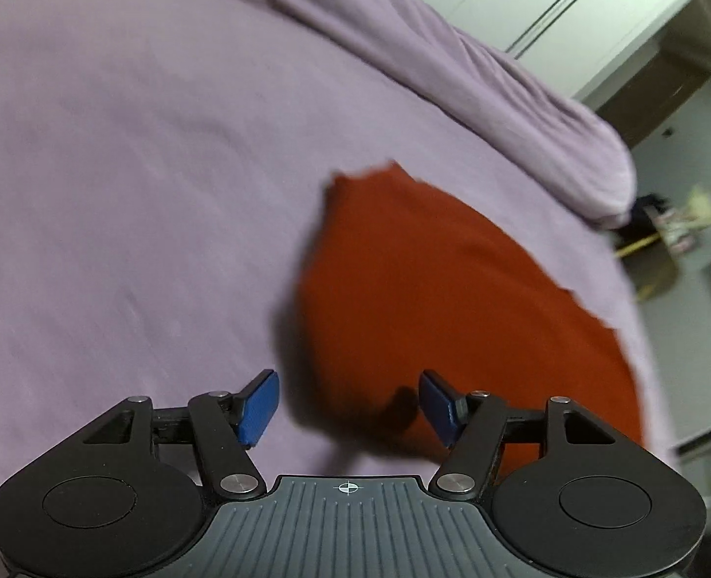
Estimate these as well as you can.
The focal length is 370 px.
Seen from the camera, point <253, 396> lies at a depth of 10.8 cm.
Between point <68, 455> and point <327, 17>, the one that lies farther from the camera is point <327, 17>.
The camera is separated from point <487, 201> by 45.7 cm.
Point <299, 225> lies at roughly 23.7 cm from the camera.
